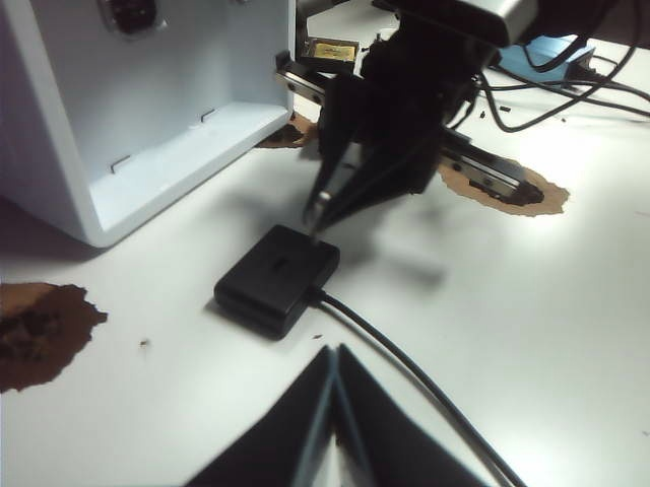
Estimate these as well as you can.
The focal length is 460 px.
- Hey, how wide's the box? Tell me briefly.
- 73 mm wide.
